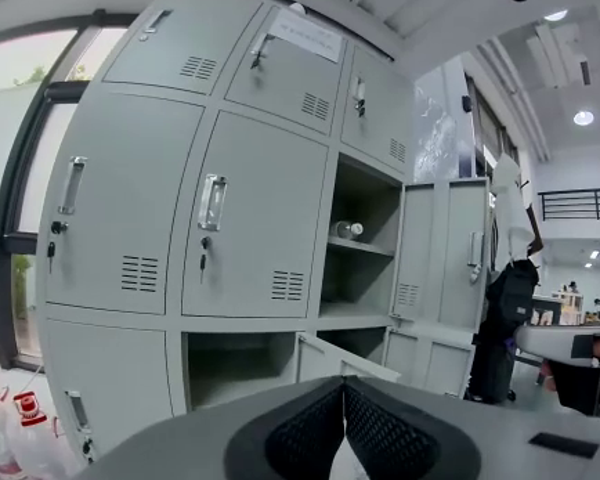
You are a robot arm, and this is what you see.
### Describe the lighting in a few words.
Bright indoors, with daylight through the left windows

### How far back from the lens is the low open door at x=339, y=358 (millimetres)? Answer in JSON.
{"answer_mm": 342}

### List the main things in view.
Grey lockers, keys, plastic containers, windows, black bag, railing, ceiling lights, gripper jaws

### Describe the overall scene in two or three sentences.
A bank of light grey metal lockers fills much of the view, with some doors closed and others hanging open to show mostly empty compartments. Black gripper jaws reach in from the bottom edge, and plastic jugs with red parts sit on the floor at the lower left. On the right, a bright, high-ceilinged room stretches back past a black bag and a railing.

